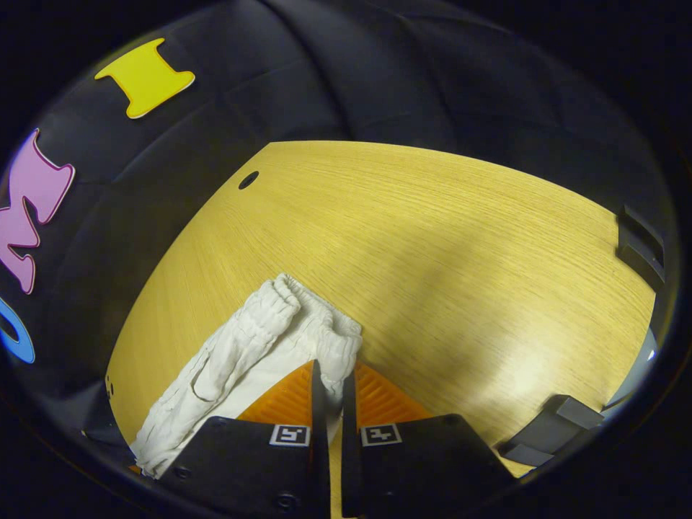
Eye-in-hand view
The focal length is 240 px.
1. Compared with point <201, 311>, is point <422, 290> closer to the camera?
Yes
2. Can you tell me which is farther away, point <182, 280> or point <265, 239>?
Point <182, 280>
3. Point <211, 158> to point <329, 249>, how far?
About 451 millimetres
